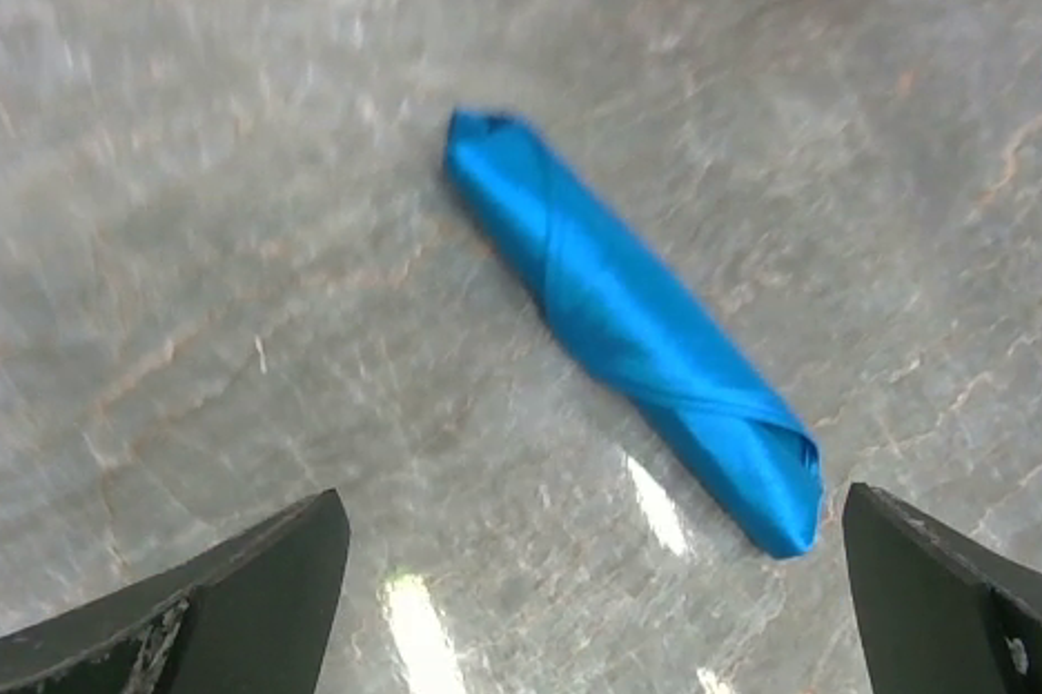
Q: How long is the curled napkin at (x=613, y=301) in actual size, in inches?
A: It comes to about 10.1 inches.
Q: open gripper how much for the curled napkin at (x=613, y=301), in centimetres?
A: I'd say 6.0 centimetres.
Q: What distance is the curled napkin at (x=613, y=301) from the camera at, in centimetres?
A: Depth: 39.0 centimetres.
